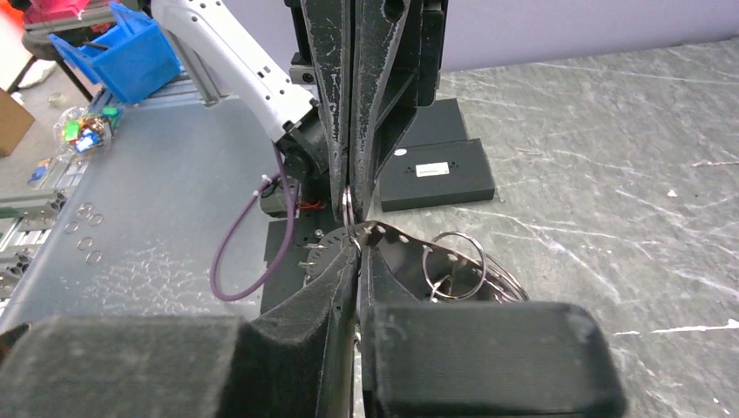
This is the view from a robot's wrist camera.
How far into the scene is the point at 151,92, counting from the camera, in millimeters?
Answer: 792 millimeters.
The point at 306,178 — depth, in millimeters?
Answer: 484 millimeters.
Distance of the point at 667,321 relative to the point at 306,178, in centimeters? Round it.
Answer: 45 centimeters.
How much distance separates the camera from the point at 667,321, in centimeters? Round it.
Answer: 41 centimeters.
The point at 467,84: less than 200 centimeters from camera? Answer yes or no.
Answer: Yes.
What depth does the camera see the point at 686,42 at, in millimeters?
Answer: 715 millimeters.
